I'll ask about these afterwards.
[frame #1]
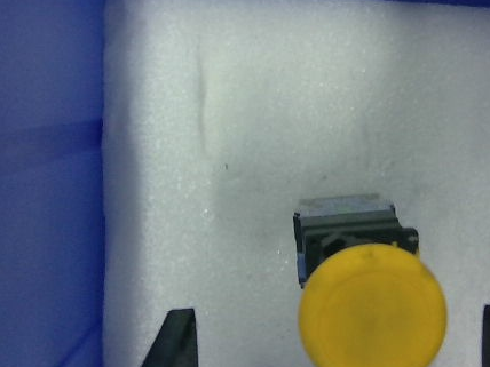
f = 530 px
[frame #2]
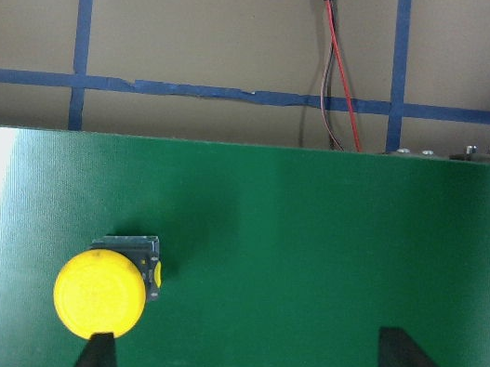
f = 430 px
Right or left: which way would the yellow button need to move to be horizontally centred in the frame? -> right
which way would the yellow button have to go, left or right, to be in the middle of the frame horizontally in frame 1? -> left
